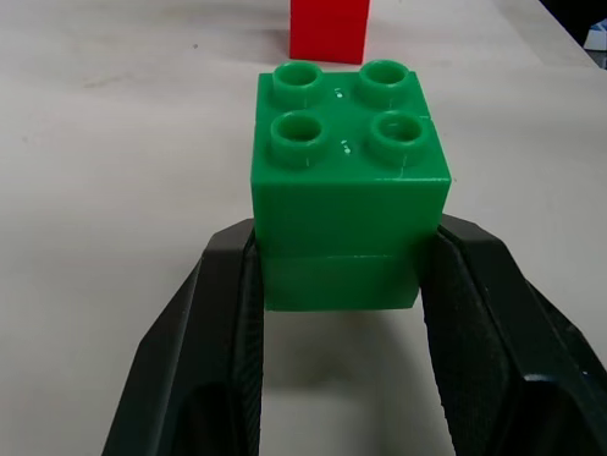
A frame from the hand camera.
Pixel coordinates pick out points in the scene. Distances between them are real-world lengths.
Question: Please give distance of the spot at pixel (545,25) from the spot at pixel (130,14).
Answer: 195 mm

Question: Let me know the depth of the spot at pixel (545,25).
Answer: 223 mm

Question: At what distance from the camera does the spot at pixel (332,289) appear?
Answer: 97 mm

Question: Does the camera see the spot at pixel (130,14) at a greater distance than the spot at pixel (390,81)?
Answer: Yes

Question: Estimate the real-world distance between the spot at pixel (546,47) and the spot at pixel (332,289).
Answer: 174 mm

